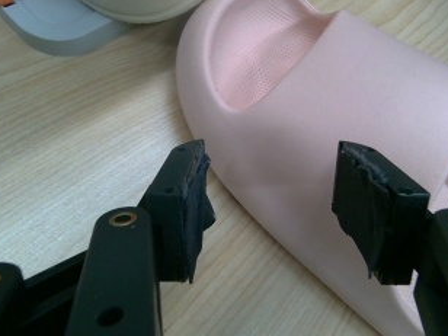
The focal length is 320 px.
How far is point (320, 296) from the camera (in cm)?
16.1
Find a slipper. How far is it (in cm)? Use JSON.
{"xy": [298, 80], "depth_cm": 13.3}
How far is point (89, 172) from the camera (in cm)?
14.7
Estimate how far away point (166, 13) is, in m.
0.158
